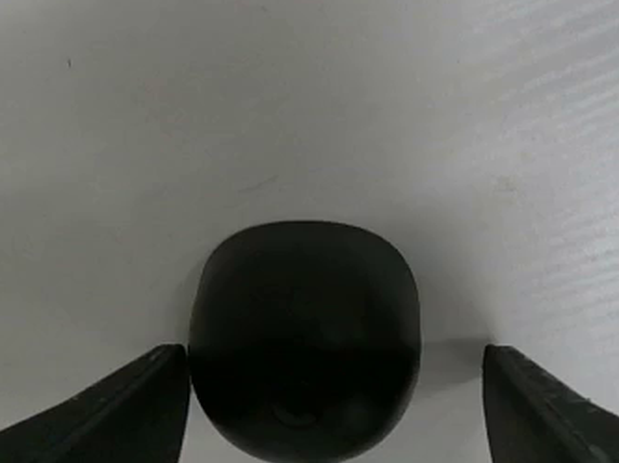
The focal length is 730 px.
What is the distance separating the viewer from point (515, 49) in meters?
0.125

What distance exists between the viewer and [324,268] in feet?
0.414

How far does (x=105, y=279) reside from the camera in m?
0.148

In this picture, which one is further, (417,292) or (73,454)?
(417,292)

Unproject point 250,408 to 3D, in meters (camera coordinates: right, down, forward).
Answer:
(-0.010, 0.031, 0.126)

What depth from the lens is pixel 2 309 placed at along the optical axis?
0.501ft

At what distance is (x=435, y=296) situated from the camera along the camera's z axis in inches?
5.65

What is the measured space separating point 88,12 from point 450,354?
9.4 cm

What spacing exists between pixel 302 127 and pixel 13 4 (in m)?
0.053

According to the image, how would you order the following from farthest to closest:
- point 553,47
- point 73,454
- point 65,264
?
point 65,264
point 553,47
point 73,454

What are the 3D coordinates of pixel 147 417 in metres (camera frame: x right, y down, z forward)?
(-0.028, 0.032, 0.125)

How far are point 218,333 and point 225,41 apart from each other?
1.99 inches

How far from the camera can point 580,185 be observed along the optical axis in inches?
5.23

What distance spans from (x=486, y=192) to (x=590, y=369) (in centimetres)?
4.6

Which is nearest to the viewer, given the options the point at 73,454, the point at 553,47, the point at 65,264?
the point at 73,454

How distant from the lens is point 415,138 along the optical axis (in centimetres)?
13.2

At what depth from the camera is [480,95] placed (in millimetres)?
129

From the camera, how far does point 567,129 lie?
129 millimetres

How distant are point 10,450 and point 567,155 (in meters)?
0.102

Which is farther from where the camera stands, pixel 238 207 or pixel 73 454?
pixel 238 207

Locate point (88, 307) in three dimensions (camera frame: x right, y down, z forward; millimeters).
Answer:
(-45, 16, 151)
